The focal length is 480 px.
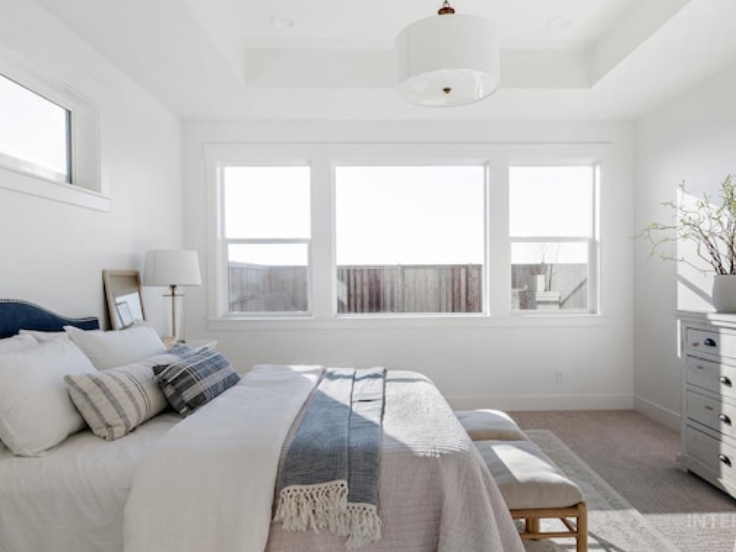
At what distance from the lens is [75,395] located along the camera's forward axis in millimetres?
1879

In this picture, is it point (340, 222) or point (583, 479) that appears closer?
point (583, 479)

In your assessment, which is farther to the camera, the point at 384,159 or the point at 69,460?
the point at 384,159

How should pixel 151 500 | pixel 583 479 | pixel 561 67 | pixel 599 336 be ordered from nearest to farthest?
1. pixel 151 500
2. pixel 583 479
3. pixel 561 67
4. pixel 599 336

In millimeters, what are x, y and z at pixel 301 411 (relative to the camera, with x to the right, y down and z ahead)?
(-291, 598, 2112)

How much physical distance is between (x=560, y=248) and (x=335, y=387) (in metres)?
3.00

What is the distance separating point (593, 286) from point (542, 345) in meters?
0.78

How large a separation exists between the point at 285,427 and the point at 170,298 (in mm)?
2743

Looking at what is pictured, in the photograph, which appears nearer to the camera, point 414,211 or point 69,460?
point 69,460

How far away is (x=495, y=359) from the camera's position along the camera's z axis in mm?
4397

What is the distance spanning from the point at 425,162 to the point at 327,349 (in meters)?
1.98

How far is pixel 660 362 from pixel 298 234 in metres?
3.40

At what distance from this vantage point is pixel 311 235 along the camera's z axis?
4485 mm

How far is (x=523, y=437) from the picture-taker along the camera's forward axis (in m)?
2.30

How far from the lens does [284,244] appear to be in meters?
4.58

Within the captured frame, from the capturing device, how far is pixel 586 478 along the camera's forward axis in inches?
113

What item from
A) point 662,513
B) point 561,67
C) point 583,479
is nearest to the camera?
point 662,513

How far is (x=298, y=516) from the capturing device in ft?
4.92

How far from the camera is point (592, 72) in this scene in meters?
3.62

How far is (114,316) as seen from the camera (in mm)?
3210

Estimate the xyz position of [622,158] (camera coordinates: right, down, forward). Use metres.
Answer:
(2.38, -1.09, 4.37)

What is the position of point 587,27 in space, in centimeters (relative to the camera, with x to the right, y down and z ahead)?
(156, -177, 337)

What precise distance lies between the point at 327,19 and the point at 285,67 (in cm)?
54
